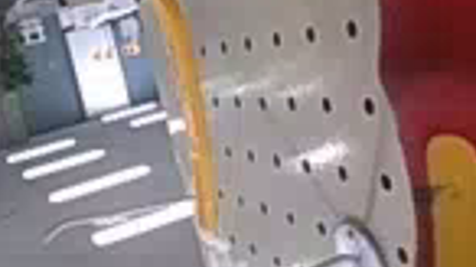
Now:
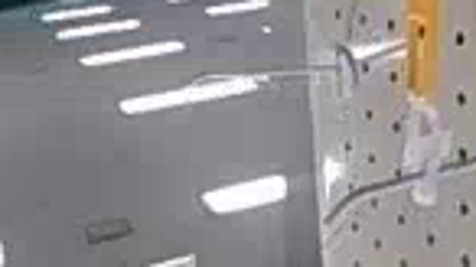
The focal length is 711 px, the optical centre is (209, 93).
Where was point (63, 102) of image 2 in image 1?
[33, 243]
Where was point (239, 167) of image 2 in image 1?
out of view
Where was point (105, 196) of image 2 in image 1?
out of view
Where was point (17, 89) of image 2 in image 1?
out of view
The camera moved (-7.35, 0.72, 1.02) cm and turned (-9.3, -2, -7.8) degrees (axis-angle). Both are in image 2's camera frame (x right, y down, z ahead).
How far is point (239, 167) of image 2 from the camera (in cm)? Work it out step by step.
In image 1: out of view, so can't triangulate
Estimated depth ≈ 362.4 cm
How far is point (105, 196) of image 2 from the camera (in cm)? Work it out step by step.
In image 1: out of view, so can't triangulate
Estimated depth ≈ 349.3 cm
